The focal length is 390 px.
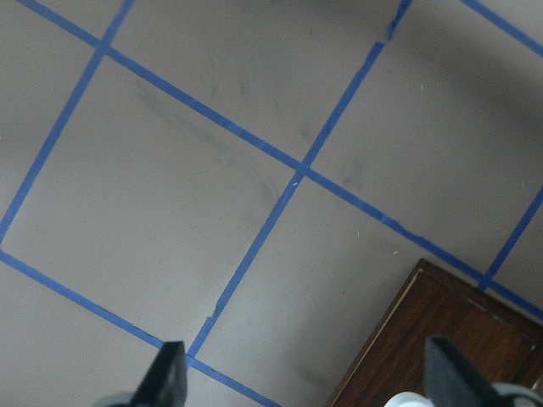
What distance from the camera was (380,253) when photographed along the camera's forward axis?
428 mm

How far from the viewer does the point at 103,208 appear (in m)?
0.412

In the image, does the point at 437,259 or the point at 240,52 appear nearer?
the point at 240,52

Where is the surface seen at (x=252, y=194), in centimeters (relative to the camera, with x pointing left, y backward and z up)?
(2.5, -41.7, 0.7)

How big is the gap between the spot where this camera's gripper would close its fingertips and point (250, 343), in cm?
29.3

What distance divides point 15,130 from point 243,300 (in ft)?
0.973

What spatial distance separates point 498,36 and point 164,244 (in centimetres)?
41.5

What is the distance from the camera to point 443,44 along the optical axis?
1.339 feet

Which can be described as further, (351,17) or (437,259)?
(437,259)

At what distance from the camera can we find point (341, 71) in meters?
0.407

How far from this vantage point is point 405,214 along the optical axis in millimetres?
424

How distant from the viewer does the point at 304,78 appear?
0.407 m

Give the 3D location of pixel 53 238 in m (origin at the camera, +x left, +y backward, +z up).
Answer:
(0.235, -0.414, -0.040)

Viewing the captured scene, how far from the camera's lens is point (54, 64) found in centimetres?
39.7

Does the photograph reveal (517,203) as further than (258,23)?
Yes

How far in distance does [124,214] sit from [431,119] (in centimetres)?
34.0

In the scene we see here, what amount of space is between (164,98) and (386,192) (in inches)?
9.97

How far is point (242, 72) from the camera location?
404mm

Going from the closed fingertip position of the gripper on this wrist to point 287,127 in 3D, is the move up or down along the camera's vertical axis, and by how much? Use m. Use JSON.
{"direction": "up", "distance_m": 0.137}

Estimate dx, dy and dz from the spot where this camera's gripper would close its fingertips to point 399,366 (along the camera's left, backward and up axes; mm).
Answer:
(-102, -200, -92)

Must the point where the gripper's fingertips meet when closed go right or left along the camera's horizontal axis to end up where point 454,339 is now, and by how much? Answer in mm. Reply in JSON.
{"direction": "right", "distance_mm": 159}

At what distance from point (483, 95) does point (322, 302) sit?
28.0 centimetres

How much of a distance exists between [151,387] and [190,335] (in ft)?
1.099

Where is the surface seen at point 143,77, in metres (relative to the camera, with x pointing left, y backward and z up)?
(0.136, -0.401, 0.127)

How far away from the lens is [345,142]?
16.33 inches
